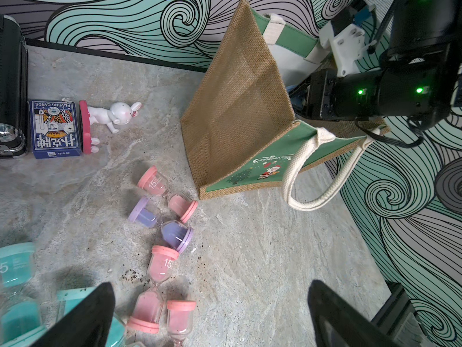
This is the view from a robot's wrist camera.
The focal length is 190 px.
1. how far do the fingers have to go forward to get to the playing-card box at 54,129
23.9 cm
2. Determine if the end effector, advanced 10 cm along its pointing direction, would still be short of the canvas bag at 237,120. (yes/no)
yes
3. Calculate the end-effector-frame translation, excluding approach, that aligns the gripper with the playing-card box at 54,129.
24.2 cm to the left / 1.4 cm up
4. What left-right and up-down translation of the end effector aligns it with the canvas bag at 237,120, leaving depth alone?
3.9 cm to the right / 3.0 cm up
